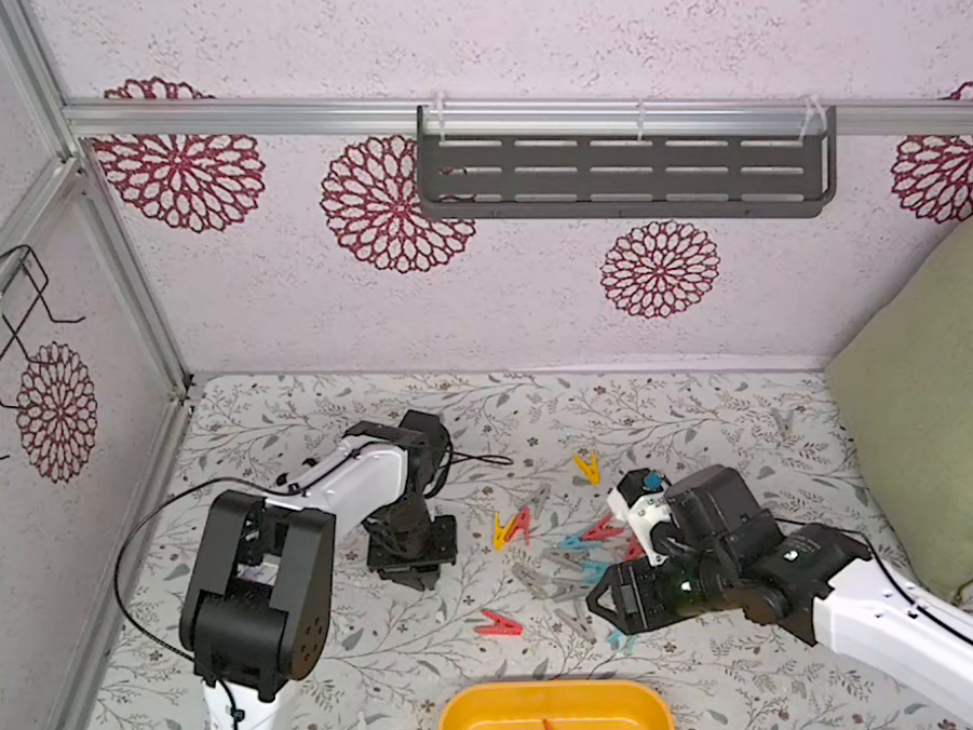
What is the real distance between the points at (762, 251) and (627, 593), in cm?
61.8
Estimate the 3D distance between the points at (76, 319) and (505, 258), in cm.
54.4
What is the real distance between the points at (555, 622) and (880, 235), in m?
0.700
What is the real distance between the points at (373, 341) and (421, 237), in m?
0.206
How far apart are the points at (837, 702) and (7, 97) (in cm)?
114.4
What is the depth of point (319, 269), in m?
1.139
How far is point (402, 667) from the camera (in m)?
0.940
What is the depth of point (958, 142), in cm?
100.7
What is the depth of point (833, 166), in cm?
92.6
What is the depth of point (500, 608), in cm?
99.0
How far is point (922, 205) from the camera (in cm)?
108.2
